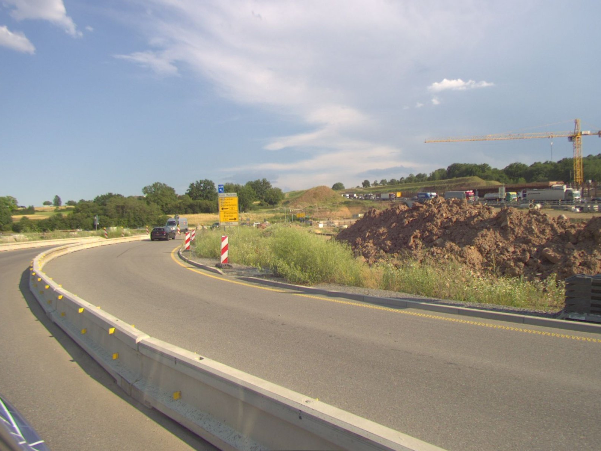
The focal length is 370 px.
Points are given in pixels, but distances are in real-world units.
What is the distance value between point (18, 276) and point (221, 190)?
27.2 meters

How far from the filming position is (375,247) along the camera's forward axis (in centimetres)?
1759

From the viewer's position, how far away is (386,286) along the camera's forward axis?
9.72m

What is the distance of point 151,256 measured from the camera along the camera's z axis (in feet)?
72.0

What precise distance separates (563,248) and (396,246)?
6990mm

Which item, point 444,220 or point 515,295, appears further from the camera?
point 444,220

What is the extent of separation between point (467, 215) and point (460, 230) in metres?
0.85

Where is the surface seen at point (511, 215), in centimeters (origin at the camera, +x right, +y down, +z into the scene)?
(724, -35, 1281)

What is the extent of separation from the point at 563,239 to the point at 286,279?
8512 mm

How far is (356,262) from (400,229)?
32.7 ft

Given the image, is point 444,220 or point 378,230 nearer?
point 444,220

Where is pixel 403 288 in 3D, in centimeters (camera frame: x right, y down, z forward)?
(274, 164, 997)

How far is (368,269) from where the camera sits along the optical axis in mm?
10748

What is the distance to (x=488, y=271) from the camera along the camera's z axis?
37.3 ft

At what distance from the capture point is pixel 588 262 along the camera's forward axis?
32.0ft

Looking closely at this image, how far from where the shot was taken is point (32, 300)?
7.97 m

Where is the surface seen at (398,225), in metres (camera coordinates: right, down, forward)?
(5.22, -0.02, 19.96)

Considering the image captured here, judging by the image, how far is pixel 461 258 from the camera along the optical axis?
11820 millimetres

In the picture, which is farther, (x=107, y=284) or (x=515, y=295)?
(x=107, y=284)

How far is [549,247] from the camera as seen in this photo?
1091 cm

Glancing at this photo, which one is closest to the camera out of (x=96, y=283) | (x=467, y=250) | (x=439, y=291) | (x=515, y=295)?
(x=515, y=295)

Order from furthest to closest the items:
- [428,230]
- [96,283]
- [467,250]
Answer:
[428,230], [467,250], [96,283]

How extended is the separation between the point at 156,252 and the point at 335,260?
1872cm
